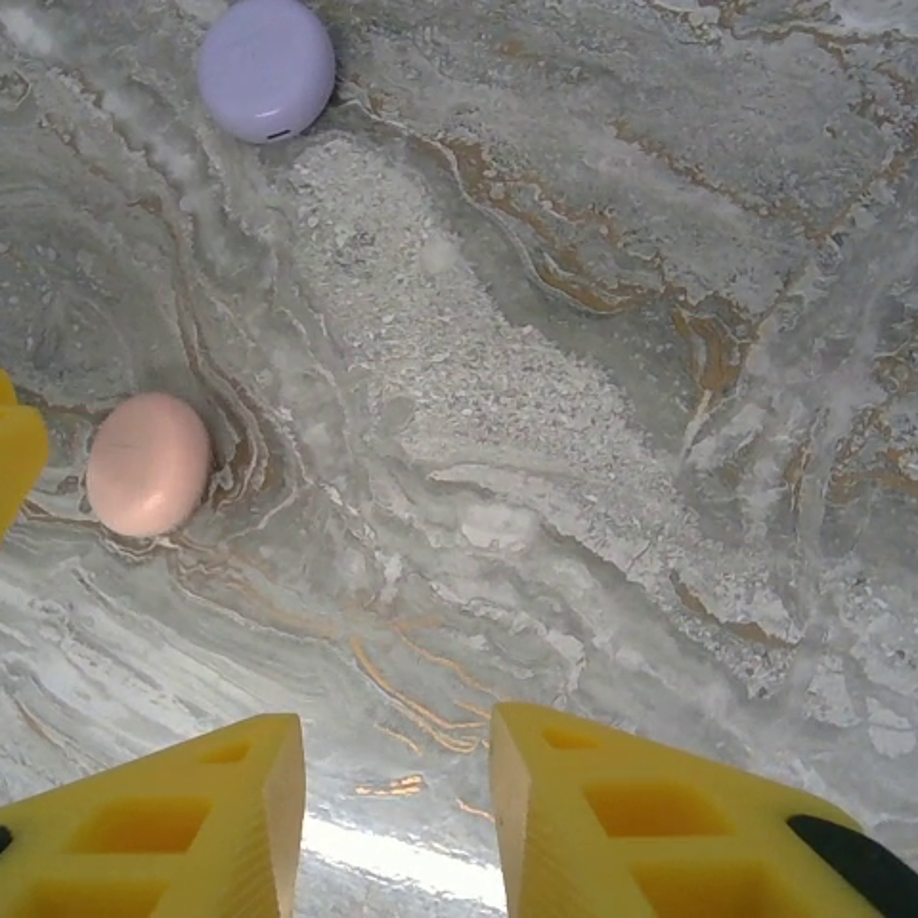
which way in the cam pic up or down so the jaws face the lilac round case at pixel column 266, row 52 Up.
Give me the depth of the lilac round case at pixel column 266, row 52. (in cm) 25.2 cm.
Which direction, left or right, aligns the end effector with the lilac round case at pixel column 266, row 52? Left.
